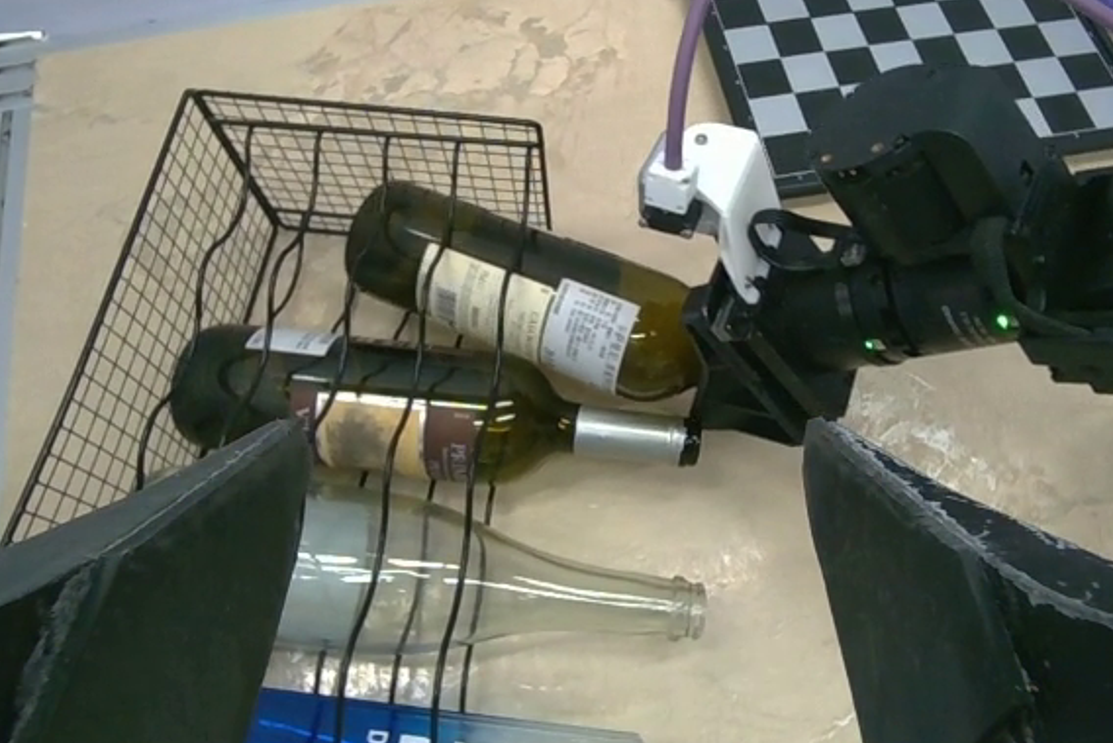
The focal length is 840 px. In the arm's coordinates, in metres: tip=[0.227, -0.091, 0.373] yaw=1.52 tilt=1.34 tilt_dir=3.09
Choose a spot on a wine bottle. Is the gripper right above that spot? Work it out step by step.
Wine bottle: pixel (533, 591)
Spot straight below the gripper: (579, 652)
Gap right in the picture ≈ -0.023 m
Gap up in the picture ≈ 0.025 m
Picture right, in the arm's axes = (cos(yaw), sin(yaw)) = (cos(1.52), sin(1.52)) = (0.051, 0.999)
Picture up, in the arm's axes = (-sin(yaw), cos(yaw)) = (-0.999, 0.051)
Move = gap right · picture right + gap up · picture up = -0.023 · (0.051, 0.999) + 0.025 · (-0.999, 0.051) = (-0.026, -0.022) m
New position = tip + move = (0.227, -0.091) + (-0.026, -0.022) = (0.201, -0.113) m
Length of the move = √((-0.026)² + (-0.022)²) = 0.034 m
Lined up (within 0.02 m)? 0.034 ≥ 0.02, so no
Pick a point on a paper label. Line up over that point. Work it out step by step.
Paper label: pixel (590, 316)
Spot straight below the gripper: (579, 652)
Gap right in the picture ≈ 0.005 m
Gap up in the picture ≈ 0.153 m
Picture right, in the arm's axes = (cos(yaw), sin(yaw)) = (cos(1.52), sin(1.52)) = (0.051, 0.999)
Picture up, in the arm's axes = (-sin(yaw), cos(yaw)) = (-0.999, 0.051)
Move = gap right · picture right + gap up · picture up = 0.005 · (0.051, 0.999) + 0.153 · (-0.999, 0.051) = (-0.153, 0.013) m
New position = tip + move = (0.227, -0.091) + (-0.153, 0.013) = (0.074, -0.078) m
Length of the move = √((-0.153)² + 0.013²) = 0.154 m
Lined up already (within 0.02 m)? 0.154 ≥ 0.02, so no
